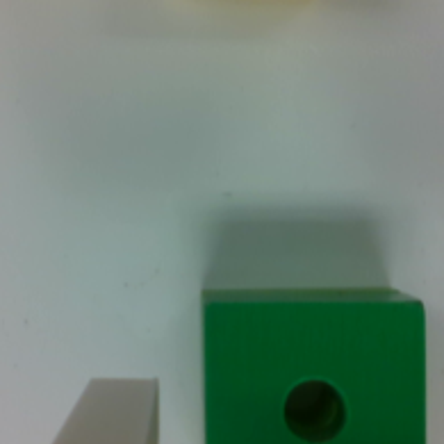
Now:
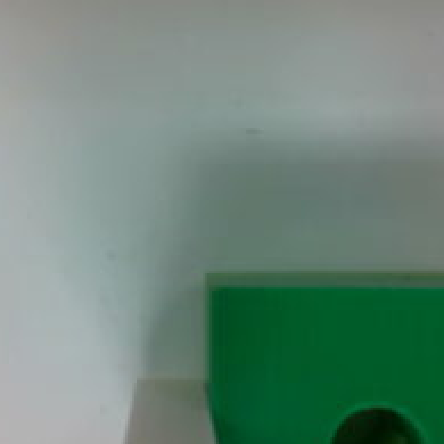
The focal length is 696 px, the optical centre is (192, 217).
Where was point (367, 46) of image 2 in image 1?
[309, 136]
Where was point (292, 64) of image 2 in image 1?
[258, 149]
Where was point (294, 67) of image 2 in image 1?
[260, 150]
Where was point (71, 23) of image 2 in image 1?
[107, 123]
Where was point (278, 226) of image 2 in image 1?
[250, 259]
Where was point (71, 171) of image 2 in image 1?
[108, 224]
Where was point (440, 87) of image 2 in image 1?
[360, 163]
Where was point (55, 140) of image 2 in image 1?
[96, 202]
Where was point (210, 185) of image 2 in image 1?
[203, 232]
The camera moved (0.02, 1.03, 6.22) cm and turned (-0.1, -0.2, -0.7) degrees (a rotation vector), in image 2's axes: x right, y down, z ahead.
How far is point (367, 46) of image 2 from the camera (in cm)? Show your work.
Same point in image 1: (309, 136)
Lens distortion: small
With the camera's turn undone = (309, 136) rotated by (0.1, 0.2, 0.7) degrees = (313, 136)
Shift in y = 136 - 46 = 90 px
Pixels from centre = 136 - 217 = -81 px
Depth = (focal length × move down - pixels from centre × move ahead) / shift = (696 × 1.03 - (-81) × 6.22) / 90 = (716.88 - (-503.82)) / 90 = 1220.7 / 90 = 13.6 cm
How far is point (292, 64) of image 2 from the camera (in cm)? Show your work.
Same point in image 1: (258, 149)
Lens distortion: small
With the camera's turn undone = (258, 149) rotated by (0.1, 0.2, 0.7) degrees = (261, 149)
Shift in y = 149 - 64 = 85 px
Pixels from centre = 149 - 217 = -68 px
Depth = (focal length × move down - pixels from centre × move ahead) / shift = (696 × 1.03 - (-68) × 6.22) / 85 = (716.88 - (-422.96)) / 85 = 1139.84 / 85 = 13.4 cm
